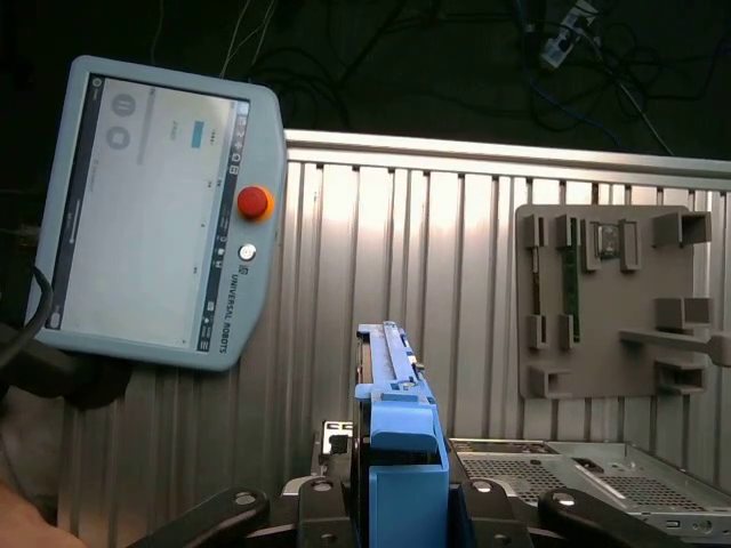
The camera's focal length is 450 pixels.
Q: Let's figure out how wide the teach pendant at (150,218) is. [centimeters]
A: 22.7 cm
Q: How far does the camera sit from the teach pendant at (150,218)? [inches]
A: 17.9 in
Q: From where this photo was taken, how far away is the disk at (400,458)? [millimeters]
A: 116 mm
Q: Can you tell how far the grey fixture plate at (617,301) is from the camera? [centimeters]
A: 50.8 cm
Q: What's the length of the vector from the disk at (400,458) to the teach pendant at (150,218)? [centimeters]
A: 42.2 cm
